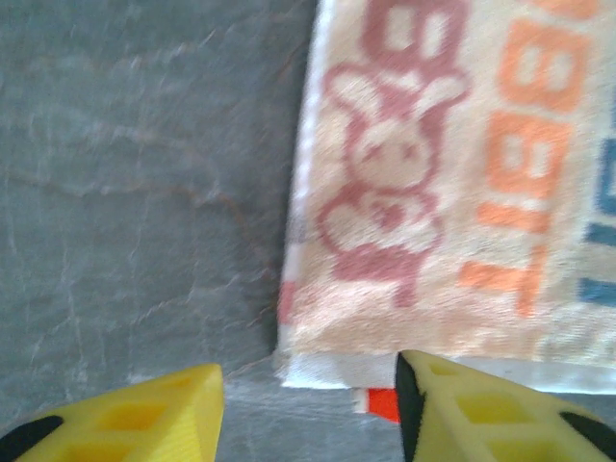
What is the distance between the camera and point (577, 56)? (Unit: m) 0.158 metres.
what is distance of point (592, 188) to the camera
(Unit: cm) 17.1 centimetres.
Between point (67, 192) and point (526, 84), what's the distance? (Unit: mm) 185 millimetres.
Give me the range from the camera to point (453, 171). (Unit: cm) 15.9 centimetres.
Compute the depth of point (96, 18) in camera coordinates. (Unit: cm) 12.9 centimetres.
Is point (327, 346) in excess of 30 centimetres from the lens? No.
